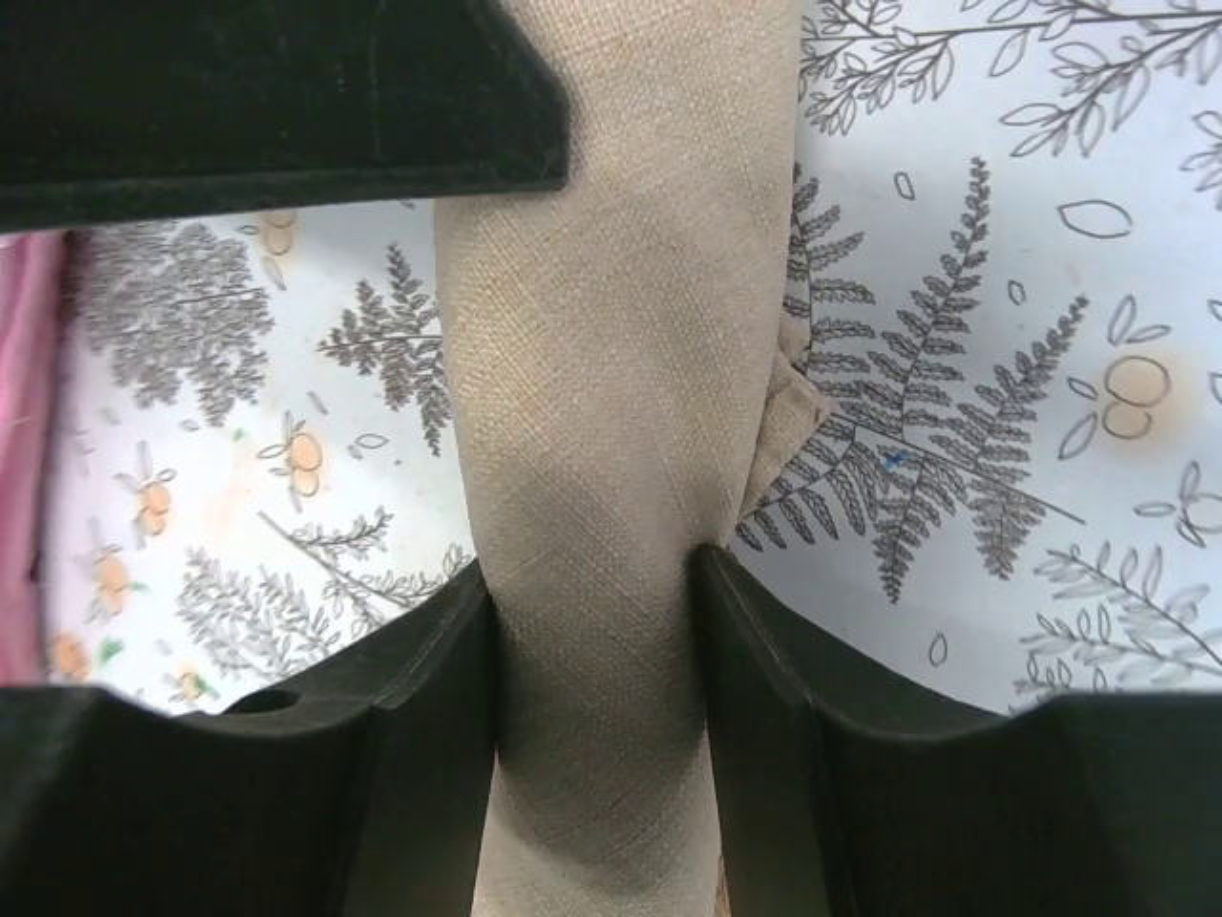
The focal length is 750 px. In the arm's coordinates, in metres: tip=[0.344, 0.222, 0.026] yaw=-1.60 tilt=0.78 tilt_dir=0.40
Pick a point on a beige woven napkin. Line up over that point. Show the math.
Beige woven napkin: pixel (625, 392)
Going straight down, the gripper lands at: (604, 563)
Offset right in the image ≈ 0.015 m
Offset up in the image ≈ 0.036 m
Image right, in the arm's axes = (cos(yaw), sin(yaw)) = (cos(-1.60), sin(-1.60)) = (-0.029, -1.000)
Image up, in the arm's axes = (-sin(yaw), cos(yaw)) = (1.000, -0.029)
Move = offset right · image right + offset up · image up = 0.015 · (-0.029, -1.000) + 0.036 · (1.000, -0.029) = (0.036, -0.016) m
Goal = tip + move = (0.344, 0.222) + (0.036, -0.016) = (0.380, 0.206) m
Distance to move = √(0.036² + (-0.016)²) = 0.039 m
Lined up already (within 0.02 m)? 0.039 ≥ 0.02, so no
